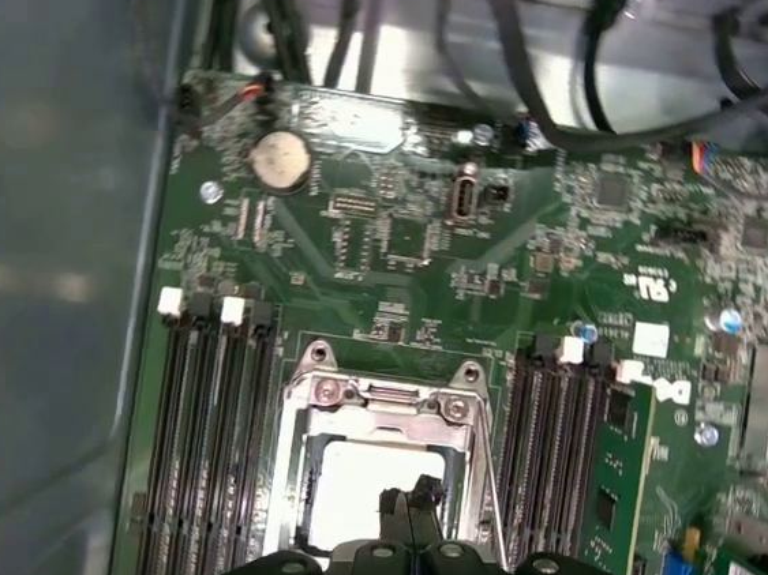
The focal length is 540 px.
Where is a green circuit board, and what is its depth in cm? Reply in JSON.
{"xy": [619, 245], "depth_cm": 20.3}
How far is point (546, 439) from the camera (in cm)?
19.7
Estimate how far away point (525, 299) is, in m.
0.201
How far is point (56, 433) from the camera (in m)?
0.146
